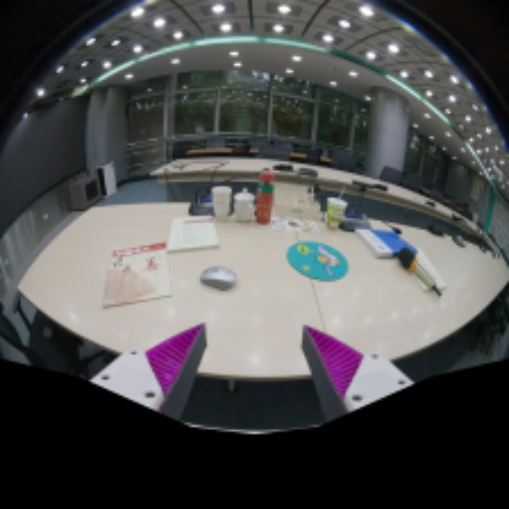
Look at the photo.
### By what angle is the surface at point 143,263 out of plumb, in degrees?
~89°.

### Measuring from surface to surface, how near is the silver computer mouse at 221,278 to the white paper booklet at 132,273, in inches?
~3.5in.

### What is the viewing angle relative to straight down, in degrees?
~55°.

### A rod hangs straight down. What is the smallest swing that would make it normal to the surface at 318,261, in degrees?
~1°.

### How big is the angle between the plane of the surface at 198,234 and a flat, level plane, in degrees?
~1°.

